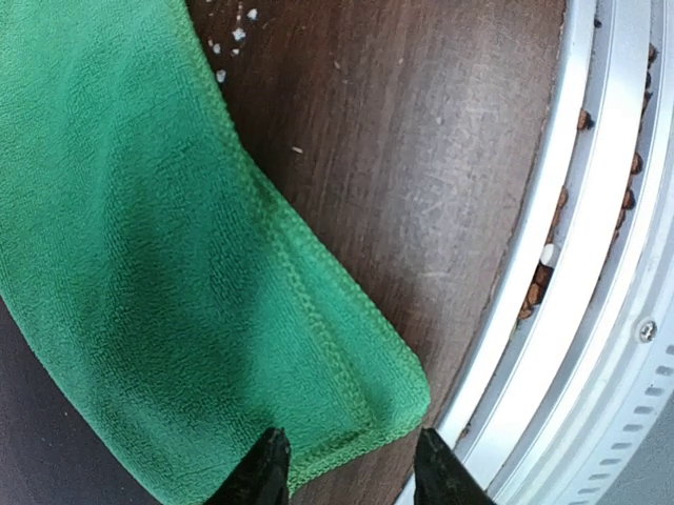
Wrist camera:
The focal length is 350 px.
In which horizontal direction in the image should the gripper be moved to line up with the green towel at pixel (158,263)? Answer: left
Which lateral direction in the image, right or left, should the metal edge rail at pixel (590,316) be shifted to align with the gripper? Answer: left
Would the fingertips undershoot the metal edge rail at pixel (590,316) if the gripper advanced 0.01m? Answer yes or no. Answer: Yes.
